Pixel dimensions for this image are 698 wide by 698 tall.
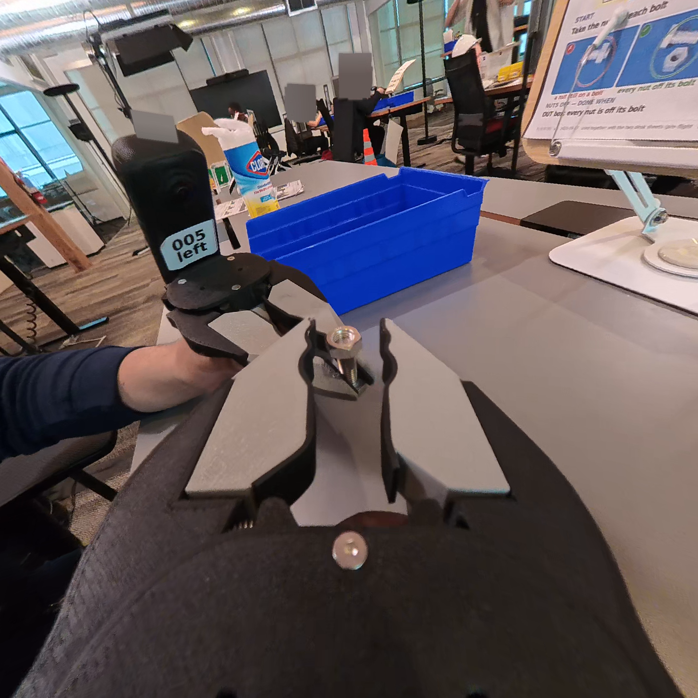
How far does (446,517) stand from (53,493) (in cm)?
185.9

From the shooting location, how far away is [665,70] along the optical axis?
0.218 meters

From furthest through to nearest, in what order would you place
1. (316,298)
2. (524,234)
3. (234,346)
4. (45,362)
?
(524,234)
(45,362)
(316,298)
(234,346)

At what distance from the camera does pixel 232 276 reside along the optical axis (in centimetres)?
20.9

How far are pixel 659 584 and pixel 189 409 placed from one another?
36.6cm

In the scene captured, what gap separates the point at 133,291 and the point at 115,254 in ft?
6.998

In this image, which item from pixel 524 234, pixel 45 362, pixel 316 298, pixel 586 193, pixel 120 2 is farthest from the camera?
pixel 120 2

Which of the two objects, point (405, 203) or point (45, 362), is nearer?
point (45, 362)

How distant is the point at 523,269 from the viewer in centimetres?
37.0

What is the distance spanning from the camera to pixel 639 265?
0.316 m

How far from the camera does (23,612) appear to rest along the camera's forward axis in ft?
0.835

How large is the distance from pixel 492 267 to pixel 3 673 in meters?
0.598

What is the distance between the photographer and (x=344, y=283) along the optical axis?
1.162ft

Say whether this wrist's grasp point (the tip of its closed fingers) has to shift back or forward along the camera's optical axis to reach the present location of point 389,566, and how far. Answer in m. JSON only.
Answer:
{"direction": "back", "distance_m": 0.105}

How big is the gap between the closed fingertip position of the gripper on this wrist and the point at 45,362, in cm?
35.6

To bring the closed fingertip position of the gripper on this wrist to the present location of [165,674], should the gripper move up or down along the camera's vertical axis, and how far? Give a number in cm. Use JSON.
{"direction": "down", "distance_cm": 5.6}

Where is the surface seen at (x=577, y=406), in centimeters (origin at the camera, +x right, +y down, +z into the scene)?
(17.0, 4.3, 21.8)

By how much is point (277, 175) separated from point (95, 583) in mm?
1763

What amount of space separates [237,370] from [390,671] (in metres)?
0.216

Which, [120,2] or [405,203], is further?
[120,2]

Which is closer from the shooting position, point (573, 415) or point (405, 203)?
point (573, 415)

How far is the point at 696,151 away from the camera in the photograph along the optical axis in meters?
0.197

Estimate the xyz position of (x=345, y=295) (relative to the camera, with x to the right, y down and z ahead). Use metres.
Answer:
(-0.004, -0.067, 0.367)

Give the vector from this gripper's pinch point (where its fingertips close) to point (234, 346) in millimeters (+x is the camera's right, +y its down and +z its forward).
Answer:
(-65, 13, 15)

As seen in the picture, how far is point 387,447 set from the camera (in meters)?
0.072

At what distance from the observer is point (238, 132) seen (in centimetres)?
65.9

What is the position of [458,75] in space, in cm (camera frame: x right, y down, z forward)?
(83.4, -209.2, 223.6)
